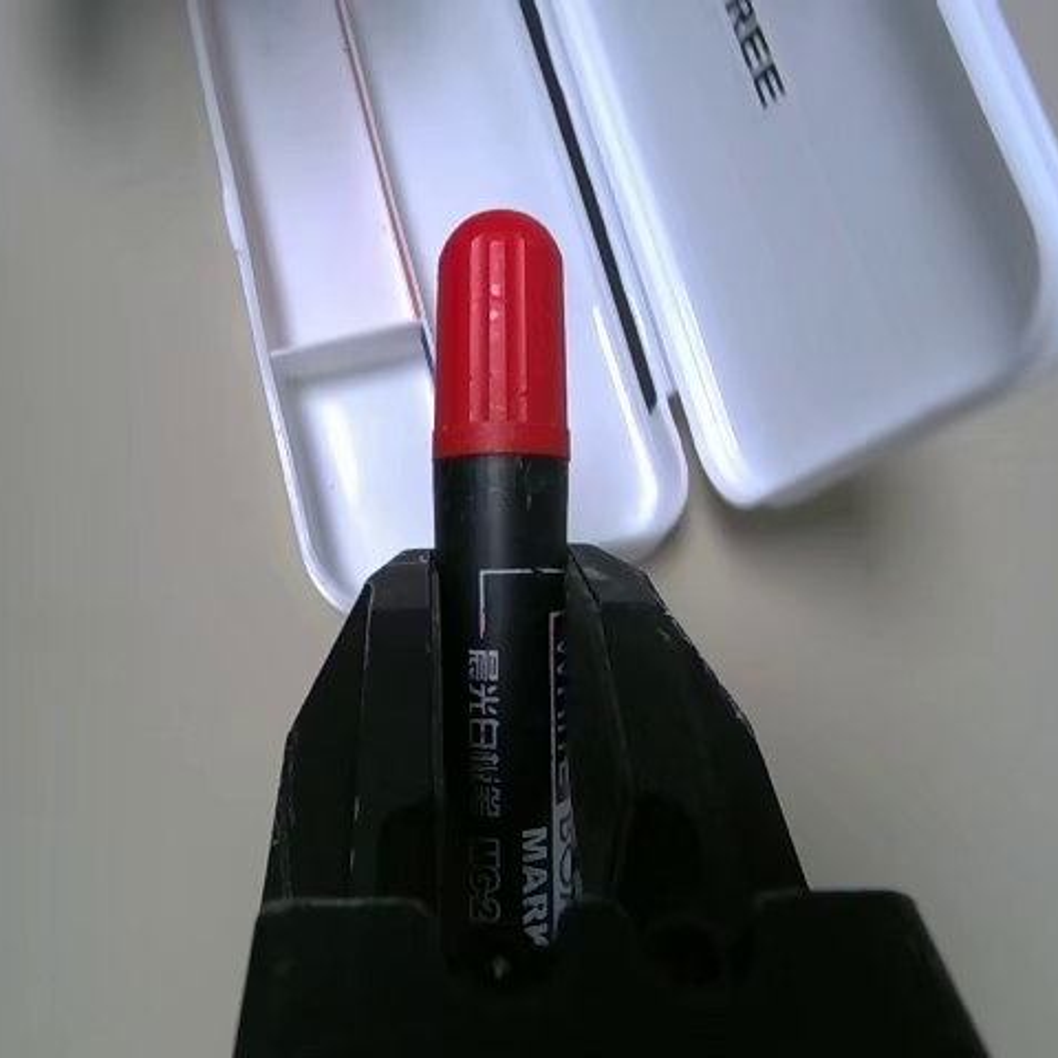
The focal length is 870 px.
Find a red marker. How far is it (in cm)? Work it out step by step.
Location: (499, 419)
Edges: (495, 212), (510, 968)
Apparent size = √((510 − 495)² + (968 − 212)²) = 756 px
Real size ≈ 9.6 cm
Depth = focal length × real size / apparent size = 870 × 9.6 / 756 = 11.0 cm
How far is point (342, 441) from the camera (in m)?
0.202
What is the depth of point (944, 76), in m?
0.122
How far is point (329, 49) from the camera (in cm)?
22.3
